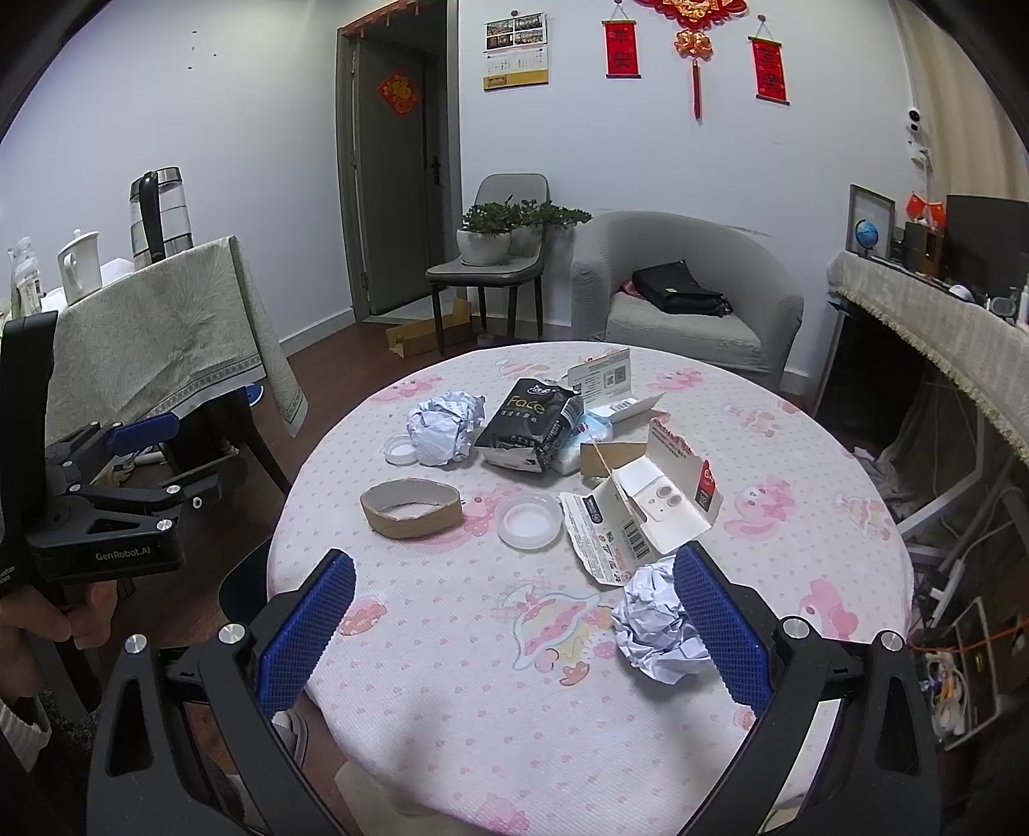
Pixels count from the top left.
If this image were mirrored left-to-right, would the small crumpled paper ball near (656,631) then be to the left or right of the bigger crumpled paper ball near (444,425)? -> Left
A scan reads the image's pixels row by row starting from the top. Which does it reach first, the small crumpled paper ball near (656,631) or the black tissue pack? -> The black tissue pack
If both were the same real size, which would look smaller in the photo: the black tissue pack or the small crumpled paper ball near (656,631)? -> The black tissue pack
